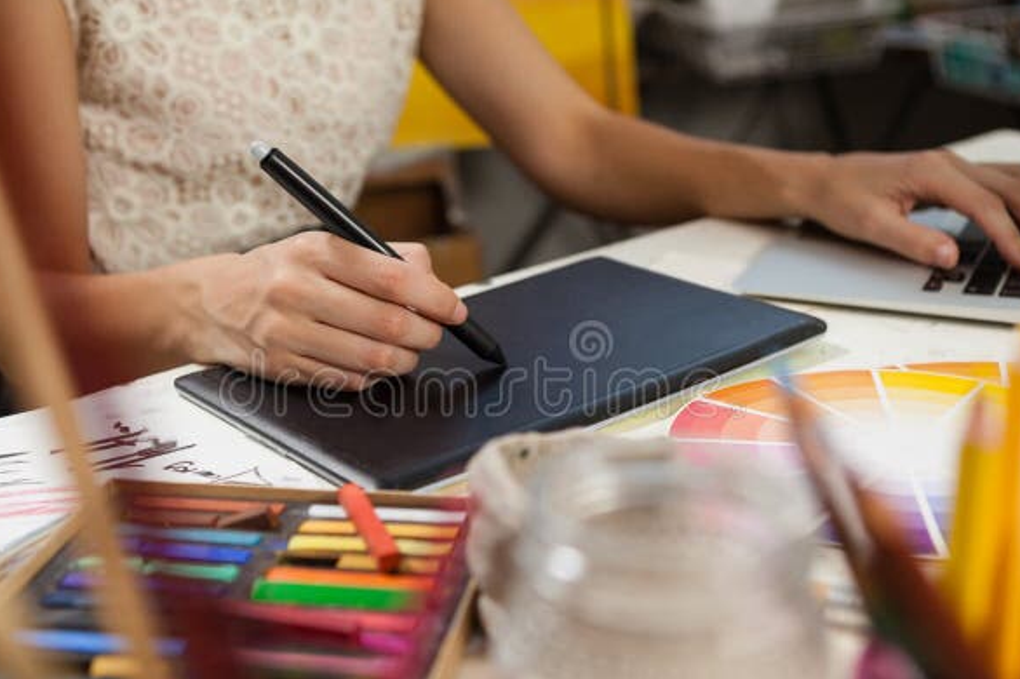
depth at the wire basket near <778, 40> ... 227.8 centimetres
depth at the chalk pastel stick near <322, 617> ... 63.5 centimetres
the wire basket near <778, 40> → the chalk pastel stick near <322, 617> length ... 175.5 centimetres
point <119, 46> distance from point <799, 347> ... 47.9 centimetres
sensor-to-point <430, 552> distance ... 68.0 centimetres
